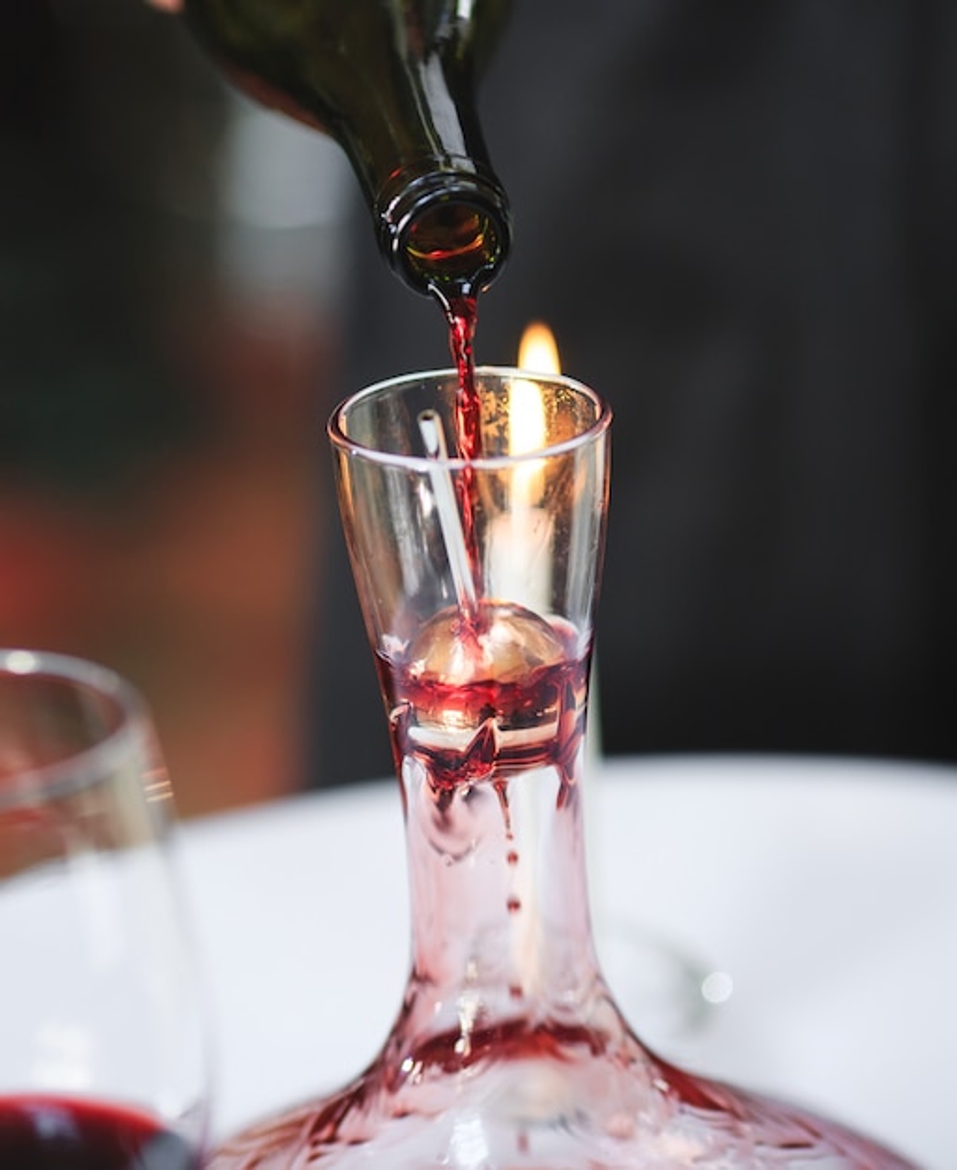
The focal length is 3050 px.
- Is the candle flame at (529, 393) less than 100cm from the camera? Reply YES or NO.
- YES
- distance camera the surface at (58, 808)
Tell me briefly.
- About 69.3cm.
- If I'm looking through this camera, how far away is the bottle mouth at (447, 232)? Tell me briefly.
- 70.0cm or so.
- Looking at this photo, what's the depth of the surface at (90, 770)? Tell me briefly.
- Approximately 69.4cm.
